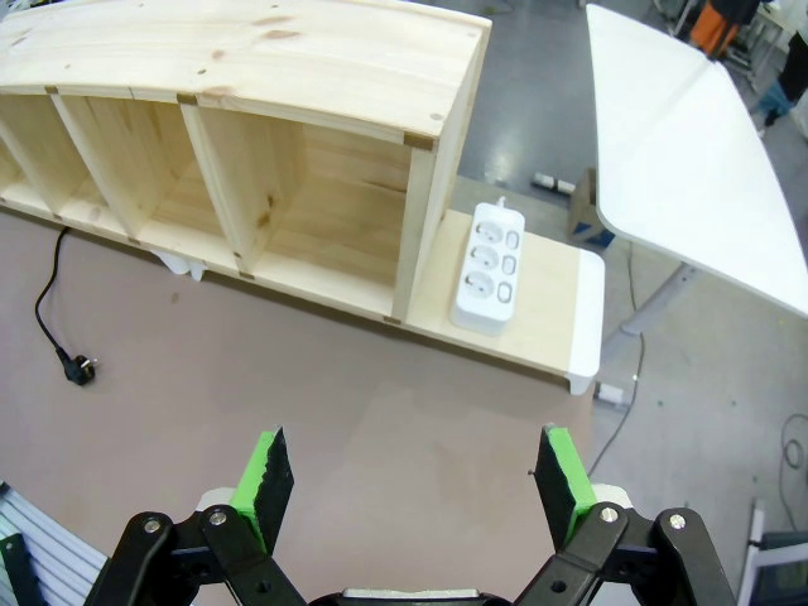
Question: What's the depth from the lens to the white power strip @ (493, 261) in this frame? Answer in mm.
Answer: 555 millimetres

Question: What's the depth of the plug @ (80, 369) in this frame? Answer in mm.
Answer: 497 millimetres

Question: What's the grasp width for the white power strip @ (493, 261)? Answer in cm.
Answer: 7.0 centimetres

